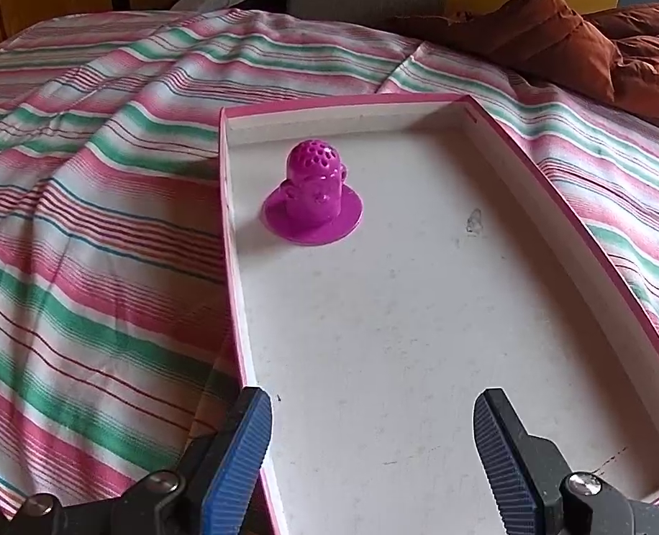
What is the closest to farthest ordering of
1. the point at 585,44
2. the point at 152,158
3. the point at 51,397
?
the point at 51,397 < the point at 152,158 < the point at 585,44

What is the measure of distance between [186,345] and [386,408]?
0.096 metres

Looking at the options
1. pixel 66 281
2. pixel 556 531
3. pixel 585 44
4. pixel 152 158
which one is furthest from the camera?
pixel 585 44

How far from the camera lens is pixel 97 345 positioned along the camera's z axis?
19.6cm

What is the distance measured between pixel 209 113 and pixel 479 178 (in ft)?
0.717

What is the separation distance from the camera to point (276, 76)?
383mm

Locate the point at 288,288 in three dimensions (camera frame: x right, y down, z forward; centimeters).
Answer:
(-2.0, 1.1, 22.0)

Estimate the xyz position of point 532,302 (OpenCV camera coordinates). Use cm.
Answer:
(10.8, 1.8, 21.8)

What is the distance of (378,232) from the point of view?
0.247m

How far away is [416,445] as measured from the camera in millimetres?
168

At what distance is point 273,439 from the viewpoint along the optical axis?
0.169 metres

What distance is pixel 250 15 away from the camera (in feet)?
1.589

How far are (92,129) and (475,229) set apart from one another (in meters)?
0.319

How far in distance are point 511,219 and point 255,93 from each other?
0.779ft

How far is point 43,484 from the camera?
0.150m

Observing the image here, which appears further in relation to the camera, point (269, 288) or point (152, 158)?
point (152, 158)

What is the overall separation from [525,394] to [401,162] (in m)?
0.175

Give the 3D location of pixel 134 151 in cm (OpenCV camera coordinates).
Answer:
(-15.0, -8.8, 30.7)

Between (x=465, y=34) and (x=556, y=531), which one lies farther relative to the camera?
(x=465, y=34)

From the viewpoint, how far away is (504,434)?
87 millimetres

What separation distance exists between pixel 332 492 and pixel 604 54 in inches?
19.84

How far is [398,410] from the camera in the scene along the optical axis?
0.179 m

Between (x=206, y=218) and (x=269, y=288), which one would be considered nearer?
(x=269, y=288)
